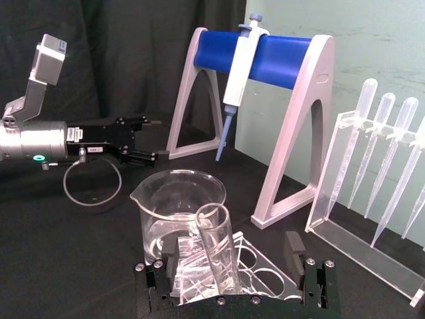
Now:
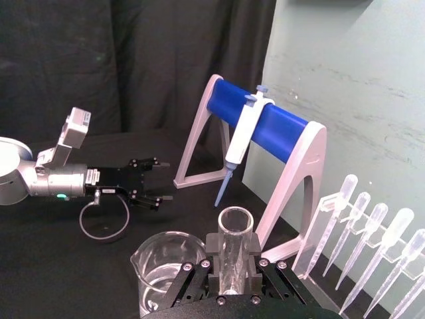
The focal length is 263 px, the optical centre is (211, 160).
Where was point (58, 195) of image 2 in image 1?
[34, 157]
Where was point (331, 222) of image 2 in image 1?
[352, 140]
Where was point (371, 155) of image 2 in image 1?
hidden
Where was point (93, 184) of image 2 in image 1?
[77, 141]
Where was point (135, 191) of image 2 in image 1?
[126, 147]
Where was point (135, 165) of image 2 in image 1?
[122, 122]
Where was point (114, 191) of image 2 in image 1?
[101, 149]
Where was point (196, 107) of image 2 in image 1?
[178, 87]
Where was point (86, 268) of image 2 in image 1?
[77, 239]
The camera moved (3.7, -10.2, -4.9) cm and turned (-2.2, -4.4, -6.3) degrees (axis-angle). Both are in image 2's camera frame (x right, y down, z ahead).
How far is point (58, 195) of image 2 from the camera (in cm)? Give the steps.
Same point in image 1: (34, 157)
Lens distortion: small
With the camera's turn undone = (34, 157) rotated by (2.2, 4.4, 6.3) degrees = (63, 130)
Parallax in y = 130 - 195 = -65 px
Pixels from centre = 130 - 160 = -30 px
Depth = (focal length · move down - pixels from centre · move ahead) / parallax = (263 · (-10.2) - (-30) · (-4.9)) / (-65) = (-2682.6 - 147) / (-65) = -2829.6 / (-65) = 43.5 cm
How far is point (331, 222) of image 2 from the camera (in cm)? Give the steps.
Same point in image 1: (352, 140)
Lens distortion: small
With the camera's turn undone = (352, 140) rotated by (2.2, 4.4, 6.3) degrees = (382, 146)
Parallax in y = 146 - 222 = -76 px
Pixels from centre = 146 - 160 = -14 px
Depth = (focal length · move down - pixels from centre · move ahead) / parallax = (263 · (-10.2) - (-14) · (-4.9)) / (-76) = (-2682.6 - 68.6) / (-76) = -2751.2 / (-76) = 36.2 cm
